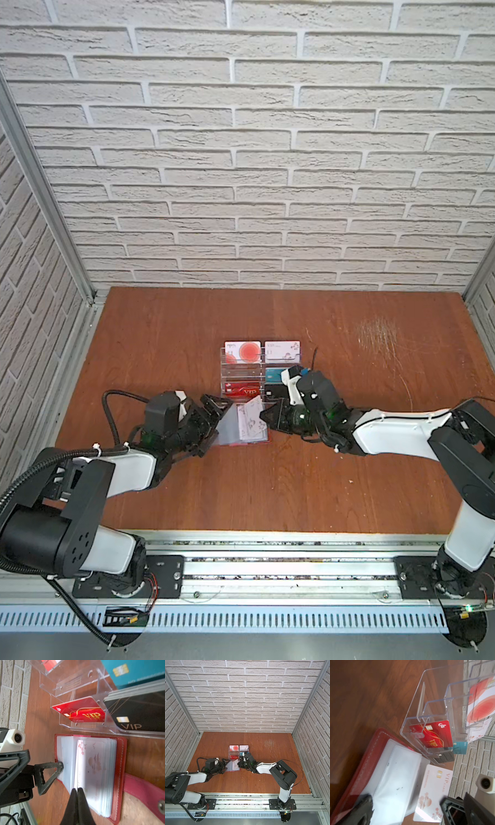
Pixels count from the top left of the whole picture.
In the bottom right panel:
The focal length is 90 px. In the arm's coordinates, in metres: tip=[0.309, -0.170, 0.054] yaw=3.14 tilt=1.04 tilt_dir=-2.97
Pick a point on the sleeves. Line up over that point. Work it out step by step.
Sleeves: at (400, 774)
Going straight down, the gripper lands at: (395, 787)
Offset right in the picture ≈ 0.010 m
Offset up in the picture ≈ 0.012 m
Picture right, in the arm's axes = (cos(yaw), sin(yaw)) = (cos(3.14), sin(3.14)) = (-1.000, 0.002)
Picture up, in the arm's axes = (-sin(yaw), cos(yaw)) = (-0.002, -1.000)
Move = offset right * picture right + offset up * picture up = 0.010 * (-1.000, 0.002) + 0.012 * (-0.002, -1.000) = (-0.010, -0.012) m
New position = tip + move = (0.309, -0.170) + (-0.010, -0.012) = (0.299, -0.182) m
Distance to move = sqrt((-0.010)^2 + (-0.012)^2) = 0.016 m
Already lined up (within 0.02 m)? 0.016 < 0.02, so yes
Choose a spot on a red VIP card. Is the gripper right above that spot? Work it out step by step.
Red VIP card: at (431, 735)
Going straight down, the gripper lands at: (395, 787)
Offset right in the picture ≈ 0.074 m
Offset up in the picture ≈ 0.046 m
Picture right, in the arm's axes = (cos(yaw), sin(yaw)) = (cos(3.14), sin(3.14)) = (-1.000, 0.002)
Picture up, in the arm's axes = (-sin(yaw), cos(yaw)) = (-0.002, -1.000)
Move = offset right * picture right + offset up * picture up = 0.074 * (-1.000, 0.002) + 0.046 * (-0.002, -1.000) = (-0.074, -0.046) m
New position = tip + move = (0.309, -0.170) + (-0.074, -0.046) = (0.235, -0.216) m
Distance to move = sqrt((-0.074)^2 + (-0.046)^2) = 0.087 m
Lined up (within 0.02 m)? 0.087 >= 0.02, so no
